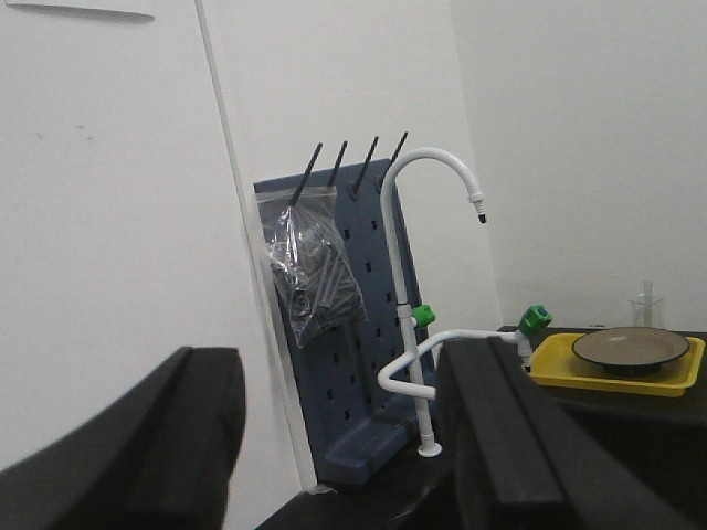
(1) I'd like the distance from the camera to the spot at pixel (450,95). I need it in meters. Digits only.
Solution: 1.485
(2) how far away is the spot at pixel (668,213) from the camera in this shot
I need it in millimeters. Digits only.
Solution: 1256
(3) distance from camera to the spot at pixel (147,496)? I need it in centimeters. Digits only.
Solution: 7.6
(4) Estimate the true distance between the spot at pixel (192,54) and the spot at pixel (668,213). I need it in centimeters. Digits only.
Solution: 109.3
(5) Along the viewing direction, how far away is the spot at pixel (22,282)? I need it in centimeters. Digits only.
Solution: 66.5
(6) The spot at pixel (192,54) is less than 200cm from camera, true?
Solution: Yes.
